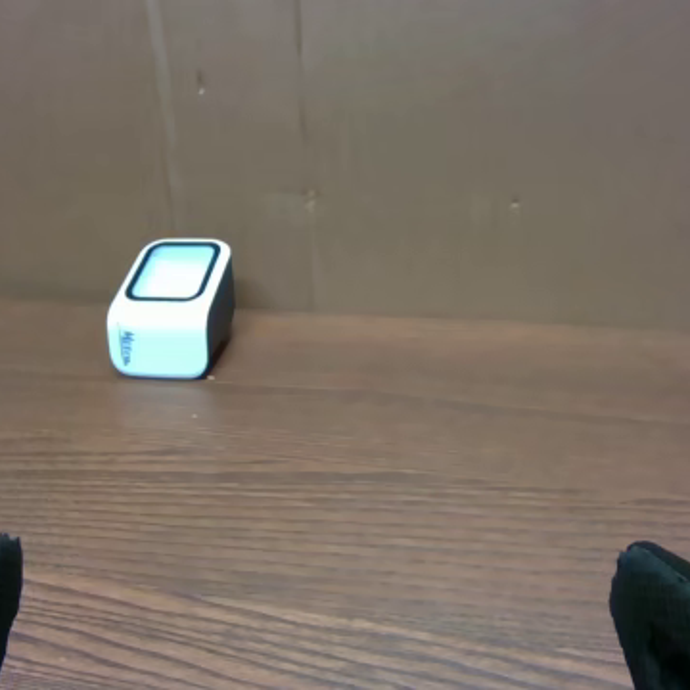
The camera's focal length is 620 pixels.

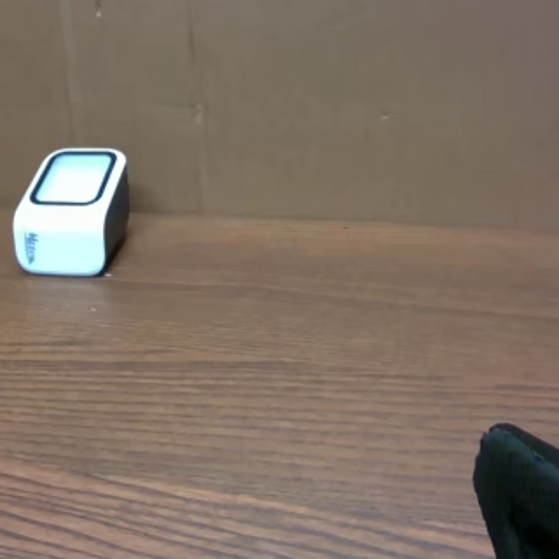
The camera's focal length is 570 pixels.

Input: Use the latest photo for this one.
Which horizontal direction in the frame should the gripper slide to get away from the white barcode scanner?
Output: right
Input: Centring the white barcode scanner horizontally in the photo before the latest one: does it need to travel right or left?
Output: right
